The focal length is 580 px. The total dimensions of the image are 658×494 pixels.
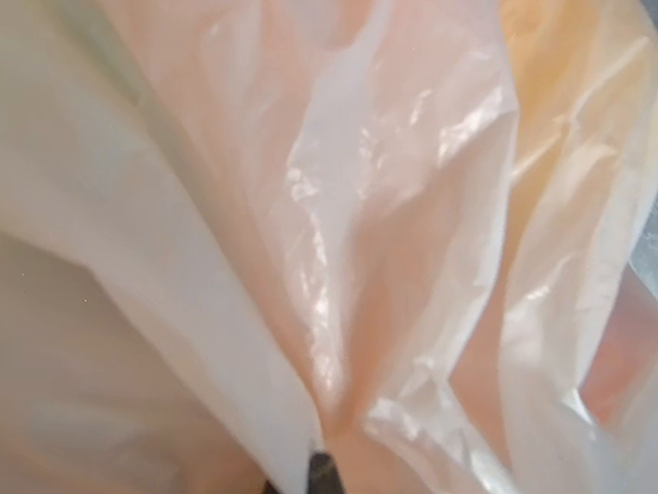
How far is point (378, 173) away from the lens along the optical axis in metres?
0.087

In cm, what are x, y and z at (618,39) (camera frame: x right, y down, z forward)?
(5.3, -3.6, 10.5)

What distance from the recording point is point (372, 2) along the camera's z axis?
0.252 feet

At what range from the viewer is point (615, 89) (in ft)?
0.344

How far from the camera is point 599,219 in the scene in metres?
0.107

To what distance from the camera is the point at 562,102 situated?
101 mm

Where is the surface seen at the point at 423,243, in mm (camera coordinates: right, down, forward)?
(14, -1, 91)

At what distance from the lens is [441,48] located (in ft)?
0.268

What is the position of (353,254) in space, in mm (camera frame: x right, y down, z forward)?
(3, 0, 91)

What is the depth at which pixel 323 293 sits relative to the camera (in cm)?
9.0

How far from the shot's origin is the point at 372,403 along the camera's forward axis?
0.309 ft

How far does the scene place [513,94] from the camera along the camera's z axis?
0.086m
